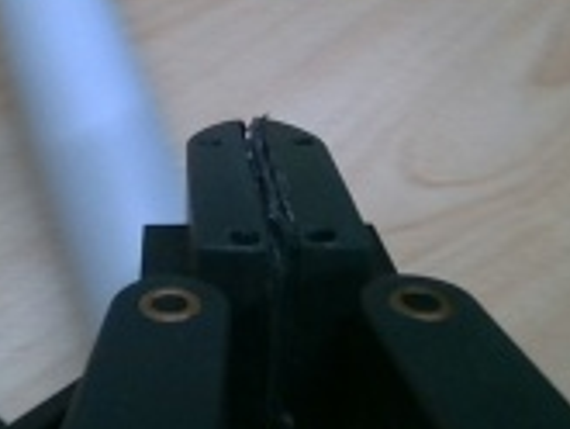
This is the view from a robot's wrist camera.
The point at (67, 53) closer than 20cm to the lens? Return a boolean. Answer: True
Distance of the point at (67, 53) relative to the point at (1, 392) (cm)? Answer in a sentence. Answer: The 3D distance between the point at (1, 392) and the point at (67, 53) comes to 6.2cm.
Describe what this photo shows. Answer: A black gripper with its two fingers nearly together points away from the camera over a light surface with a wood-grain pattern. A blurry, bluish-white long shape runs along the left side. There is nothing clearly visible held between the fingers.
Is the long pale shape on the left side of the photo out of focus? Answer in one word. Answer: Yes
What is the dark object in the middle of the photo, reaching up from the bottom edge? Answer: A robot gripper
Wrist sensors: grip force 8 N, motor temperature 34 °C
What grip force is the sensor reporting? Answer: 8 N
